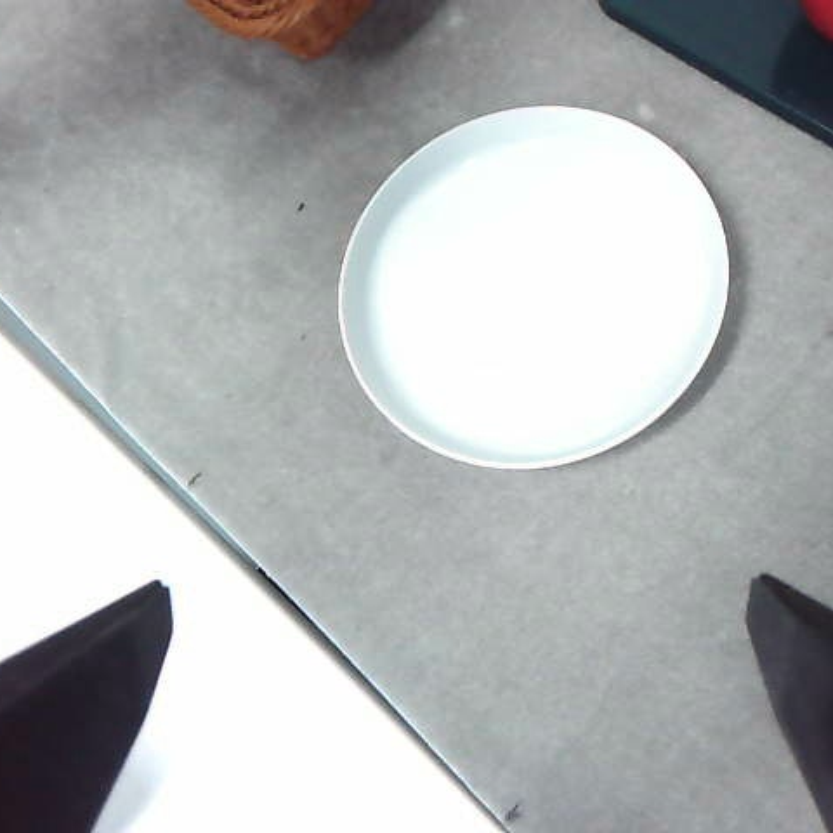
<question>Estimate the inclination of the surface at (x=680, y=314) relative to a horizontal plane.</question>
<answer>15 deg</answer>
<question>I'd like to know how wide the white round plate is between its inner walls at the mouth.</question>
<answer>0.18 m</answer>
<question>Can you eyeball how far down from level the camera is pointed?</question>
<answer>68 deg</answer>
